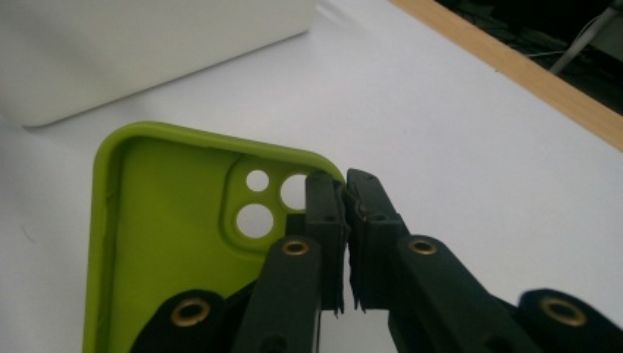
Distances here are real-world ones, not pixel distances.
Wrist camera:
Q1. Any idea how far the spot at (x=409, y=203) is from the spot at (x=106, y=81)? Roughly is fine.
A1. Straight line: 24 centimeters.

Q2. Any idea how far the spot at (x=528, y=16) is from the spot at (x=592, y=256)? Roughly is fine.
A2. Straight line: 197 centimeters.

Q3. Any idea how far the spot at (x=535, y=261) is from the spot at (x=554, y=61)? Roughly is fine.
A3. Straight line: 185 centimeters.

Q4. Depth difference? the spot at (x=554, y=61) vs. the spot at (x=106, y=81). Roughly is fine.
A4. 137 centimeters more distance.

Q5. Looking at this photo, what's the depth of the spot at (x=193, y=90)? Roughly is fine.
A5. About 27 centimeters from the camera.

